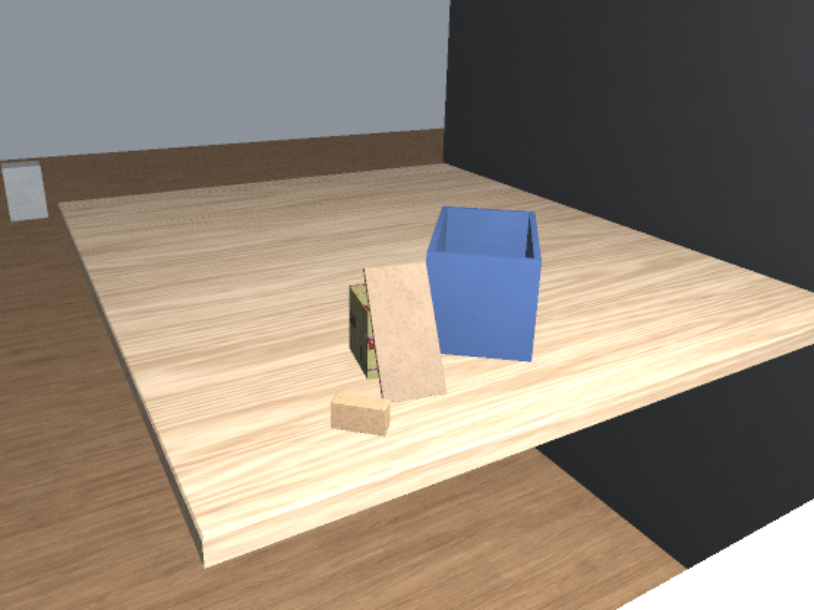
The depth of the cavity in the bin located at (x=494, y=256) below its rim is 11.8 cm.
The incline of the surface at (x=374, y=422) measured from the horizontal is 90 deg.
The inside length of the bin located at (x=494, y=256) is 18.6 cm.
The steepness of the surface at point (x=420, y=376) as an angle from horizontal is 58 deg.
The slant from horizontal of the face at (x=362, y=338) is 90 deg.
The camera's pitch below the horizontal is 24 deg.
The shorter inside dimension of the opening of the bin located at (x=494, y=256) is 11.2 cm.
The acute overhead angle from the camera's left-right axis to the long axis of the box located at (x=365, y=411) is 13 deg.
